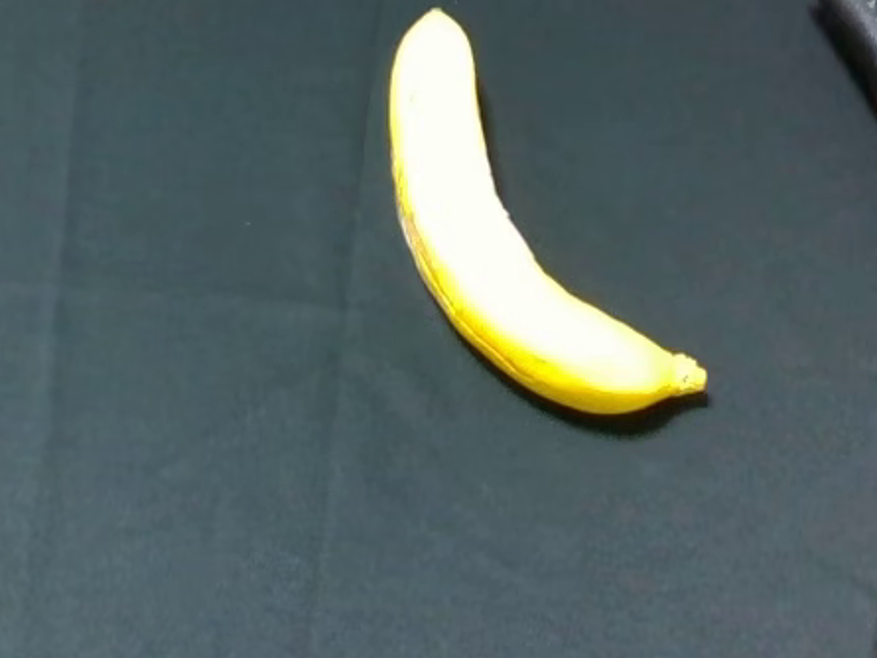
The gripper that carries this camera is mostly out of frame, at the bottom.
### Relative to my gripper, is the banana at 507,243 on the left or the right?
Right

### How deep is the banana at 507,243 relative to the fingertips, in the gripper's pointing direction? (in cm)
Approximately 27.0 centimeters

